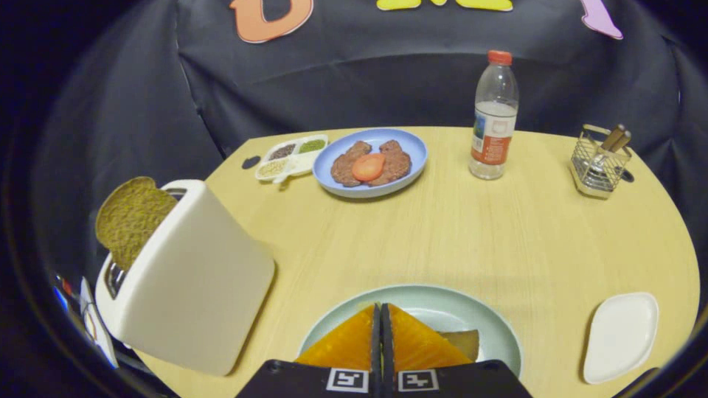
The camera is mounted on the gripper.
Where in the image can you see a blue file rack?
Not visible

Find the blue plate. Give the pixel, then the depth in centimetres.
(x=409, y=147), 44.3 centimeters

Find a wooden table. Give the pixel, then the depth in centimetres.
(x=497, y=242), 25.4 centimeters

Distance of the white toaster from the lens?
16.4 centimeters

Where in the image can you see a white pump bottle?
Not visible

